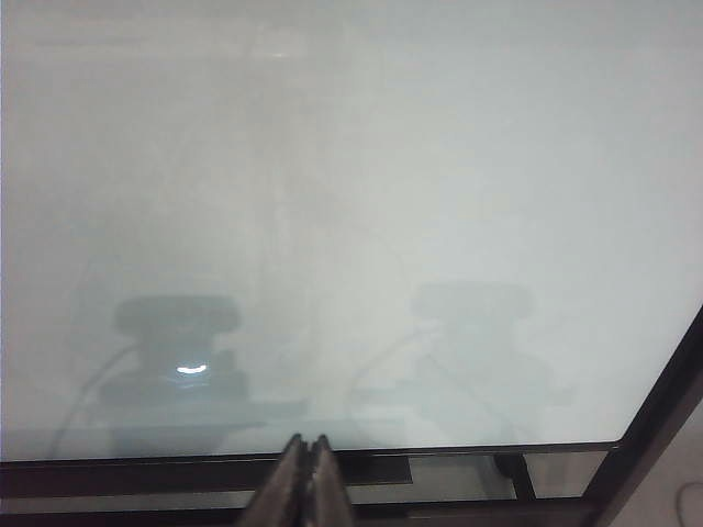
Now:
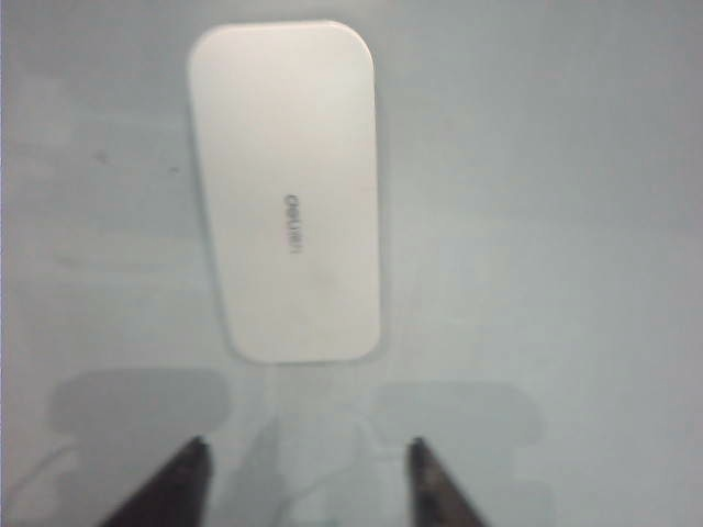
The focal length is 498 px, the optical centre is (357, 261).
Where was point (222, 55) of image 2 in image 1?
out of view
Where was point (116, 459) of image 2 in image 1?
[119, 73]
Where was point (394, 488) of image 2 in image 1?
[398, 98]
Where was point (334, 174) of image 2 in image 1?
out of view
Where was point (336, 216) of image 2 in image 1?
out of view
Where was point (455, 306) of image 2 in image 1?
out of view
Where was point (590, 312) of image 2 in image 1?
out of view
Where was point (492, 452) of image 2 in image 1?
[495, 44]
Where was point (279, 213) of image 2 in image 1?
out of view
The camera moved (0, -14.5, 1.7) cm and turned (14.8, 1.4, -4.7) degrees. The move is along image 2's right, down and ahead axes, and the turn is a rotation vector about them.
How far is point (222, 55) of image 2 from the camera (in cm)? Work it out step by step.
In image 1: out of view, so can't triangulate
Depth ≈ 17.7 cm
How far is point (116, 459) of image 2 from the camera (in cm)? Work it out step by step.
In image 1: (119, 73)
Lens distortion: small
Corrected for the turn = (119, 73) rotated by (-14.8, -1.4, 4.7) degrees = (130, 190)
Shift in y = 190 − 459 = -269 px
Pixels from centre = 190 − 261 = -71 px
Depth = (focal length × move down − pixels from centre × move ahead) ÷ shift = (498 × (-14.5) − (-71) × 1.7) ÷ (-269) = (-7221 − (-120.7)) ÷ (-269) = -7100.3 ÷ (-269) = 26.4 cm
